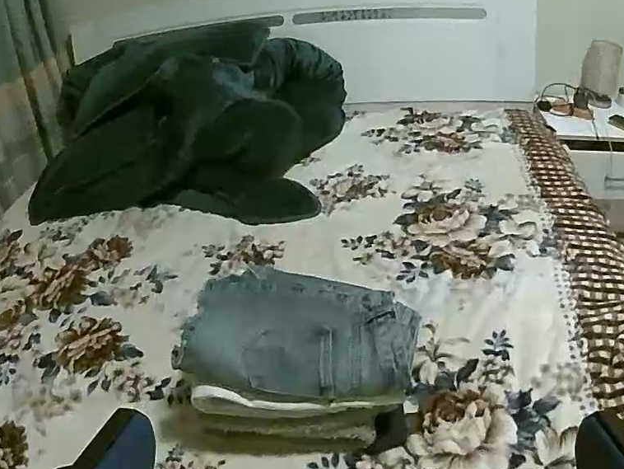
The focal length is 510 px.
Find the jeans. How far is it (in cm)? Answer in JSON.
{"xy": [268, 330], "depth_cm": 75.7}
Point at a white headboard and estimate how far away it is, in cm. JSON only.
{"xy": [406, 36], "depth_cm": 178.8}
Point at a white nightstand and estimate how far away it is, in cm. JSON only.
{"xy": [621, 166], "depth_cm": 169.2}
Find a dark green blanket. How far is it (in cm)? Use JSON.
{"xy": [200, 118], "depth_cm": 126.1}
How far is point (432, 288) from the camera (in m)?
1.074
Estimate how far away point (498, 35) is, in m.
1.777
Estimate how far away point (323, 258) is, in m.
1.178
